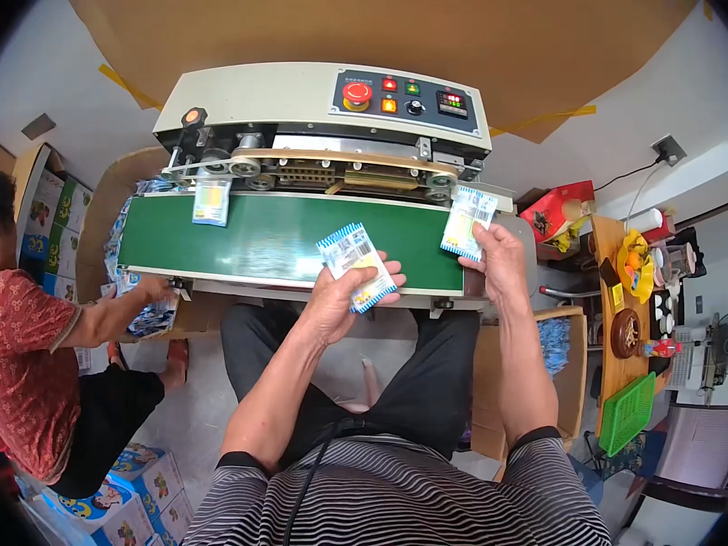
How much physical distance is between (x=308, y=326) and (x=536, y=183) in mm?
892

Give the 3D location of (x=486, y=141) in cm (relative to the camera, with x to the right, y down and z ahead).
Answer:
(18.7, -20.1, 36.4)

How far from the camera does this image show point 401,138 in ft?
1.189

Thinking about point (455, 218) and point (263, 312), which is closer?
point (455, 218)

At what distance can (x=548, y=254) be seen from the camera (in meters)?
1.020

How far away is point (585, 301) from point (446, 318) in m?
1.120

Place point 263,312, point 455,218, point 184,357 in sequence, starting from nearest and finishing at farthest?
point 455,218, point 263,312, point 184,357

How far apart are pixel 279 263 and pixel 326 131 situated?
0.684 ft

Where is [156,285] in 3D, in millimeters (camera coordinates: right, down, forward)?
(-557, 37, 596)

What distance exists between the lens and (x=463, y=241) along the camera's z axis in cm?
40.7

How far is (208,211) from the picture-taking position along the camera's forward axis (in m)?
0.386

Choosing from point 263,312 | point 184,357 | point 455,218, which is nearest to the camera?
point 455,218

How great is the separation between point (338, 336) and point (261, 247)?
0.183 meters

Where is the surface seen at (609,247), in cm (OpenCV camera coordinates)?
(84.2, -8.3, 67.5)

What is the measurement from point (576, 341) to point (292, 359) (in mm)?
768

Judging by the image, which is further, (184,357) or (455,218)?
(184,357)

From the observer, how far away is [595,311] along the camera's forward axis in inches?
45.12

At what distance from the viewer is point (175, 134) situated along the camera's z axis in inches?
13.89

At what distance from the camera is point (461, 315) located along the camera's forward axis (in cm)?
61.6

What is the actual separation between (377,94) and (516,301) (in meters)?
0.356

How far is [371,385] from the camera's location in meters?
0.858

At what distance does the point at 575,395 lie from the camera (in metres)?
0.588
